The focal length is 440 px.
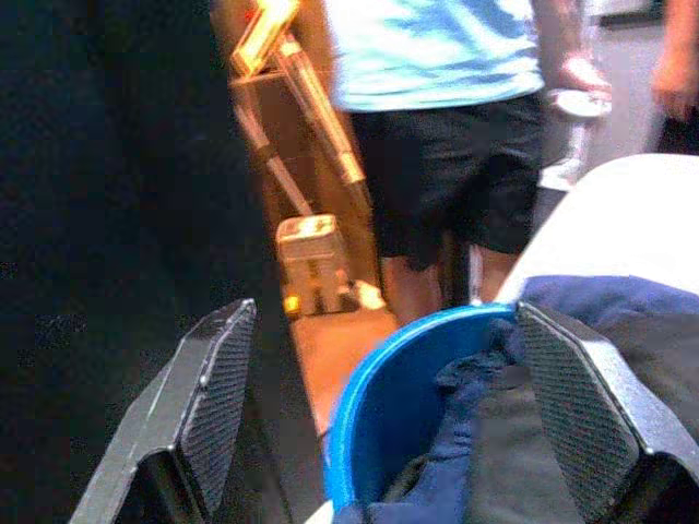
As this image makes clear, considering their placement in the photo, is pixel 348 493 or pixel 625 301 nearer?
pixel 348 493

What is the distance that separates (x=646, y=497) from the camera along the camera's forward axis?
0.228ft

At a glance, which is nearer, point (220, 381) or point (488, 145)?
point (220, 381)

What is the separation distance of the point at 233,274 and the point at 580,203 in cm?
41.1

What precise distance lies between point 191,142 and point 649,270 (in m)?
0.472

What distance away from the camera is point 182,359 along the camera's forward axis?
0.081 metres

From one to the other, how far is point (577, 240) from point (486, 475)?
0.256 meters

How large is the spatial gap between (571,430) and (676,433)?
0.84 inches

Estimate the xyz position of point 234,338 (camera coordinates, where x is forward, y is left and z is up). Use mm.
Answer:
(93, 25, -17)

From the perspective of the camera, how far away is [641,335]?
0.338 metres

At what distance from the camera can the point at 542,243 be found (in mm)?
479

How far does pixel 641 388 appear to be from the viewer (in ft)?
0.251

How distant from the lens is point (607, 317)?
365 mm

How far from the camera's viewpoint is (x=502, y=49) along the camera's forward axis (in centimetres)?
70.7

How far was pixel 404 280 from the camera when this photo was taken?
977 millimetres

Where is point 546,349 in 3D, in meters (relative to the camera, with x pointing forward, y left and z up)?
(0.099, -0.044, -0.021)

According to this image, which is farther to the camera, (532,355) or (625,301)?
(625,301)

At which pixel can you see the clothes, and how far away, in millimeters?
(660, 358), 315 millimeters
